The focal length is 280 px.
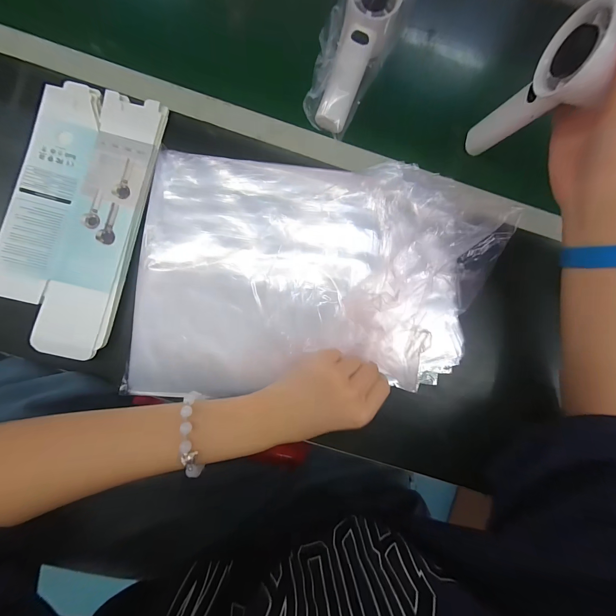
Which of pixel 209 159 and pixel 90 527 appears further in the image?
pixel 209 159

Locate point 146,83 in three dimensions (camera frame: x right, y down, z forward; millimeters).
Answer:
(-178, -247, 306)

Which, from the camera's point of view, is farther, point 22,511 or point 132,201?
point 132,201

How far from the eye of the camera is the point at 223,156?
31.4 cm

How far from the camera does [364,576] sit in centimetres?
25.6

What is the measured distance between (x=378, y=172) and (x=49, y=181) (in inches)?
13.72

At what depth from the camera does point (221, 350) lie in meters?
0.286

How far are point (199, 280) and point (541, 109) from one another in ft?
1.157

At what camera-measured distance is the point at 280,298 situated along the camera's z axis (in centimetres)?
27.5

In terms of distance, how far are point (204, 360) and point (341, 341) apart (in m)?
0.143

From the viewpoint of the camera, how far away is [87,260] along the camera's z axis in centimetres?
28.6

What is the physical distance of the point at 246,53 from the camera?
1.310 feet

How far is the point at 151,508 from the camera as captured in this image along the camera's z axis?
11.12 inches

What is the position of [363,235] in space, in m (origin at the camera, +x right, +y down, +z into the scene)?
(0.057, -0.075, 0.286)

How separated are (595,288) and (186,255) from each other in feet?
1.261

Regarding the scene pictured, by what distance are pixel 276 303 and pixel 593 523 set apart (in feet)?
0.912

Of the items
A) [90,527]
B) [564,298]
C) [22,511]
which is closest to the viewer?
[22,511]

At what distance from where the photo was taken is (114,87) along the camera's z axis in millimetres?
300

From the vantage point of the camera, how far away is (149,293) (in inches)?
10.87

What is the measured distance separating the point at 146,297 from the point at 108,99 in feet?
0.723

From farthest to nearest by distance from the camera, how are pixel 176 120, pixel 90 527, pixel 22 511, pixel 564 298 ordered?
pixel 176 120
pixel 564 298
pixel 90 527
pixel 22 511

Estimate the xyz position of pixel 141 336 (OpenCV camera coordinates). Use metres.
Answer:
(-0.170, 0.030, 0.283)
